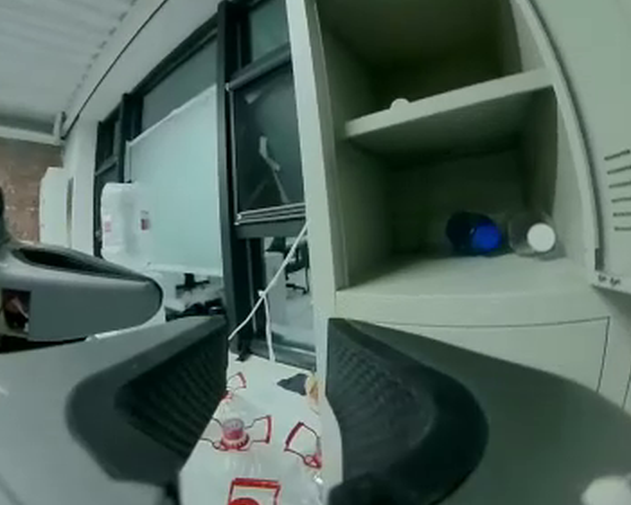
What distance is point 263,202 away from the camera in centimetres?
136.5

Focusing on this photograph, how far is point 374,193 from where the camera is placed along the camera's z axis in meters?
0.464

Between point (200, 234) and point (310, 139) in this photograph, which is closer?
point (310, 139)

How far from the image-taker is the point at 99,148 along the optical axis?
2627 millimetres

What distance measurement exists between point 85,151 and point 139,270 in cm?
269.3

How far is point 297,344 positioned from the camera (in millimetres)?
1486

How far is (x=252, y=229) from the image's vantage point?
1303 millimetres

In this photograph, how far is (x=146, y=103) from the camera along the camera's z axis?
6.968 feet

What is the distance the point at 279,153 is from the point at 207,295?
106.0 cm

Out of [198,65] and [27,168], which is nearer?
[198,65]

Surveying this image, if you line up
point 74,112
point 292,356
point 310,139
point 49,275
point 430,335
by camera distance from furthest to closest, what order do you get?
point 74,112
point 292,356
point 310,139
point 430,335
point 49,275

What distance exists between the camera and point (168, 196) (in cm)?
183.2

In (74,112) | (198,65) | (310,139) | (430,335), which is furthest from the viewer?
(74,112)

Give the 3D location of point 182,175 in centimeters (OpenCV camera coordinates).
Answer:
(-93.7, -51.9, 170.6)

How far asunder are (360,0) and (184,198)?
172.9 centimetres

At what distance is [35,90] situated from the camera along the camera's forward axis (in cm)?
185.4

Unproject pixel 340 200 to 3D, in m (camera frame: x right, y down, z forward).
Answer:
(0.030, -0.060, 0.316)

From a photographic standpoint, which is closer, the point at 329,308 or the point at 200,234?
the point at 329,308

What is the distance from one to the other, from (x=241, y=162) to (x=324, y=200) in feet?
3.891

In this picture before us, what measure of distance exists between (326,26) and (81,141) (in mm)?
3773

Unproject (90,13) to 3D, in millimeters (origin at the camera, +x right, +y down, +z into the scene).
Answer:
(-1799, -1836, 1171)

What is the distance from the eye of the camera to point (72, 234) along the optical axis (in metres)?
2.497

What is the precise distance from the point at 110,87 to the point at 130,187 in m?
1.960
